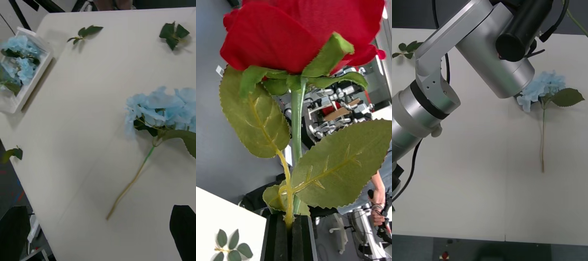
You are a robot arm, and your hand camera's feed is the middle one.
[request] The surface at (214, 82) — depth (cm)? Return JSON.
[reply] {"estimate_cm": 199.8}
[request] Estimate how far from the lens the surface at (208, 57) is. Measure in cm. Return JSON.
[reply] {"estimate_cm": 206.3}
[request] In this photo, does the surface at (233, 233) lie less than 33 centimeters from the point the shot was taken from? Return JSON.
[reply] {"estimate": false}
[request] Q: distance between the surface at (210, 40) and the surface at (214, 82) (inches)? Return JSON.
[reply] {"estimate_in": 26.4}
